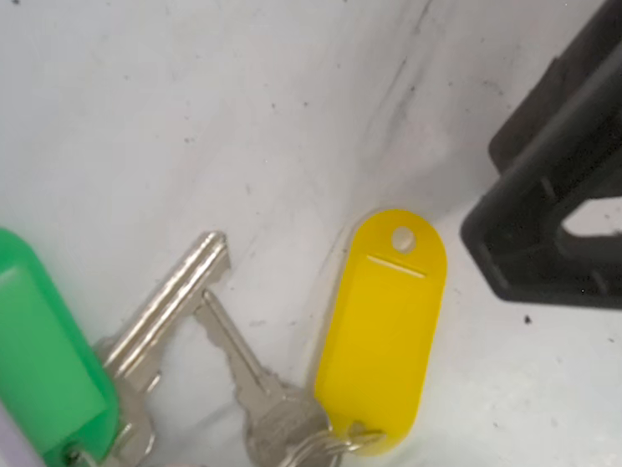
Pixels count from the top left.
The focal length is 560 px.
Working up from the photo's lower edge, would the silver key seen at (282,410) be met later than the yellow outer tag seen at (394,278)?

No.

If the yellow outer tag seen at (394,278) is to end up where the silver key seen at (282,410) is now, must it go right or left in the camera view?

Left.

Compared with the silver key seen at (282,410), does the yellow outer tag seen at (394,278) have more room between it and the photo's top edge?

No.

